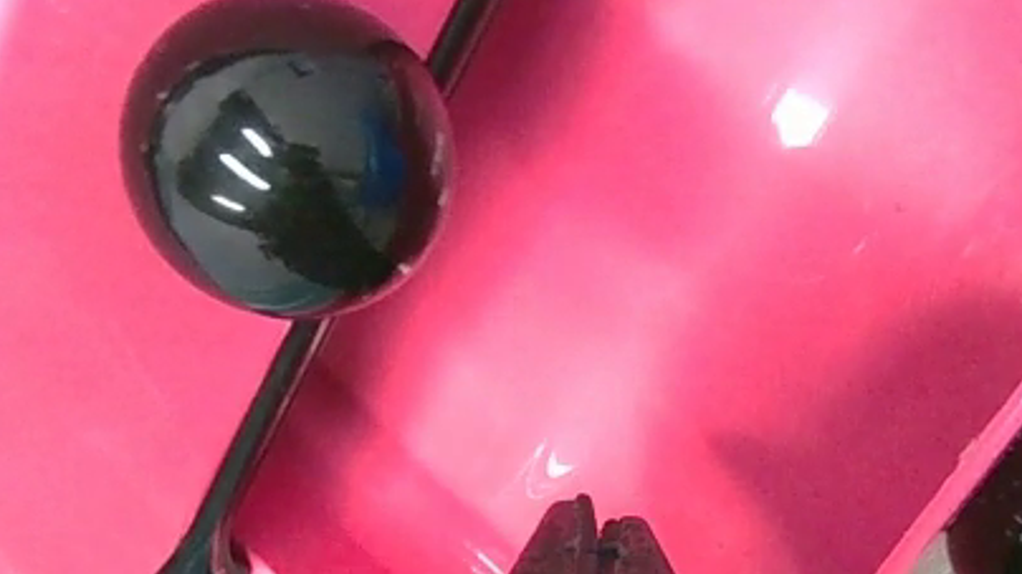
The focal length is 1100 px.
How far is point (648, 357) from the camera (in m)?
0.18
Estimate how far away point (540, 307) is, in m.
0.18
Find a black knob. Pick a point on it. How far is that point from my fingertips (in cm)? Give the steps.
Where the fingertips would meet: pixel (598, 545), depth: about 14.9 cm
Black knob: pixel (282, 115), depth: about 9.5 cm
Forward = object depth - fingertip depth = 9.5 - 14.9 = -5.4 cm
Right of the fingertips: about -2.7 cm
Down from the fingertips: about -4.4 cm
Total distance = sqrt(forward^2 + right^2 + down^2) = sqrt((-5.4)^2 + (-2.7)^2 + (-4.4)^2) = 7.5 cm
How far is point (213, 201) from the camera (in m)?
0.10
